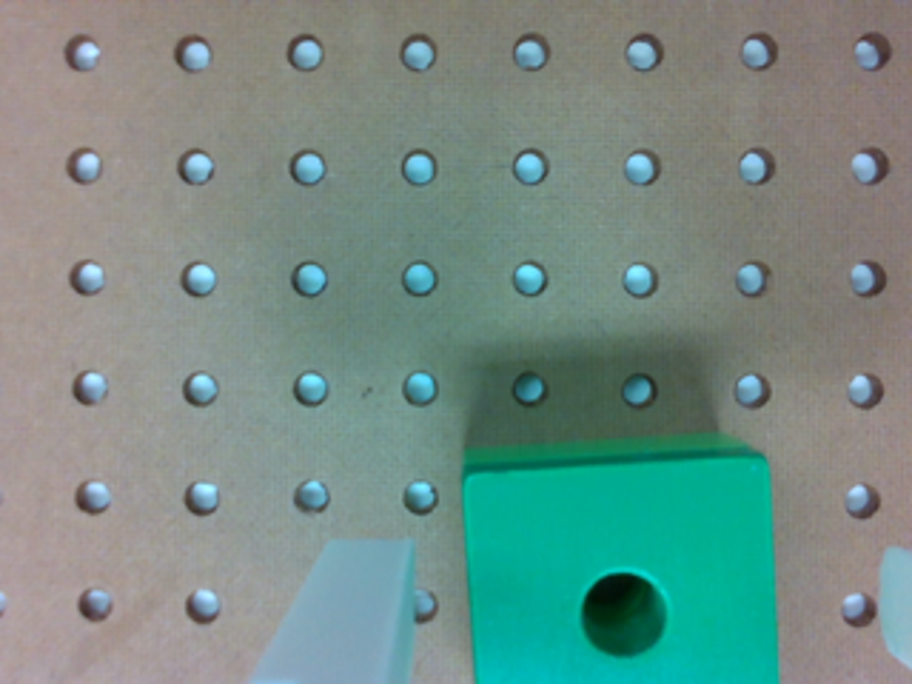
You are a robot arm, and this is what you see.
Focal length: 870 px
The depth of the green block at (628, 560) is 17.1 centimetres.
